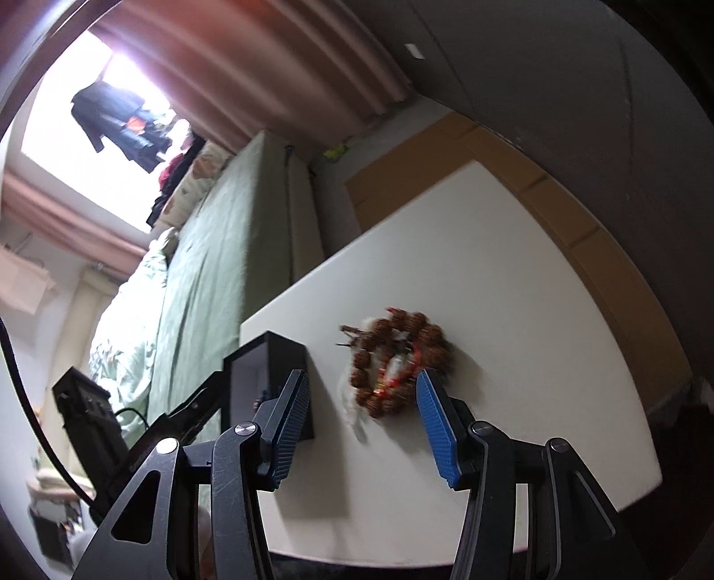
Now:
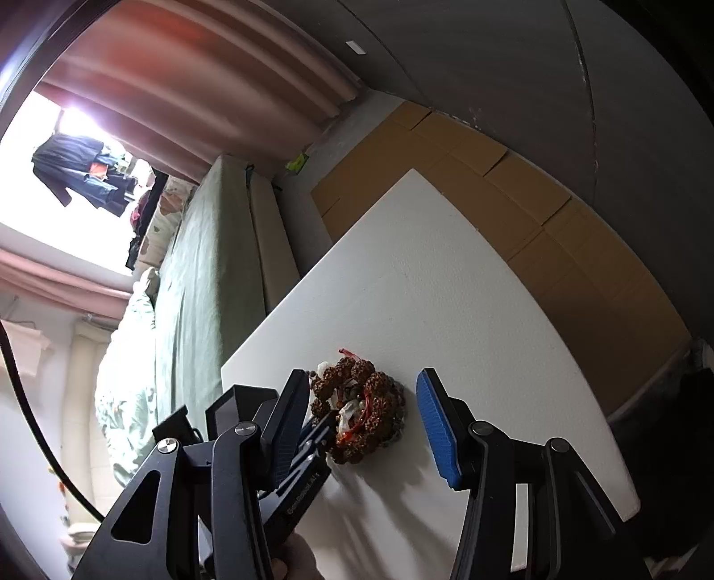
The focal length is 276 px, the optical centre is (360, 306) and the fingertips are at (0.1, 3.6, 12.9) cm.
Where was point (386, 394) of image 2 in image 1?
[439, 347]
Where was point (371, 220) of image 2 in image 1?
[426, 203]
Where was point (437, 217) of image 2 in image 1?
[497, 205]
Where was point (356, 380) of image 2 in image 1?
[407, 332]
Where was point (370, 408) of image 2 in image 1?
[421, 359]
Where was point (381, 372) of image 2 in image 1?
[434, 325]
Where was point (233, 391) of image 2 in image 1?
[264, 338]
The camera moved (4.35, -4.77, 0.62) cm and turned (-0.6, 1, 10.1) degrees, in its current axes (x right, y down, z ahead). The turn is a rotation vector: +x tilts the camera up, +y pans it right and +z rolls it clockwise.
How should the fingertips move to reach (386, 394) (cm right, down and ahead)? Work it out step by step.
Same point in image 1: (439, 347)
Lens distortion: small
Without the rotation = (439, 347) rotated by (0.6, -1, -10.1) degrees = (439, 330)
Parallax in y = 330 - 394 = -64 px
Pixels from centre = 330 - 306 = 24 px
Depth = (focal length × move down - pixels from centre × move ahead) / parallax = (276 × (-4.77) - 24 × 0.62) / (-64) = (-1316.52 - 14.88) / (-64) = -1331.4 / (-64) = 20.8 cm
Right of the camera ≈ 2.0 cm
Down from the camera ≈ 6.9 cm
From the fingertips = (right, down, depth) - fingertips = (2.0, 6.9, 20.8) - (0.1, 3.6, 12.9) = (1.9, 3.3, 7.9) cm
If I closed now, would that point be between the fingertips? no
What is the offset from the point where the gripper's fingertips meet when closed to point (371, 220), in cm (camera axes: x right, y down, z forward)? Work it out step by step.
Same point in image 1: (426, 203)
Lens distortion: too large to triangulate
Estimated depth ≈ 28.6 cm
Right of the camera ≈ 1.2 cm
Down from the camera ≈ -9.3 cm
From the fingertips = (right, down, depth) - fingertips = (1.2, -9.3, 28.6) - (0.1, 3.6, 12.9) = (1.1, -12.9, 15.7) cm
If I closed now, would that point be between the fingertips? no
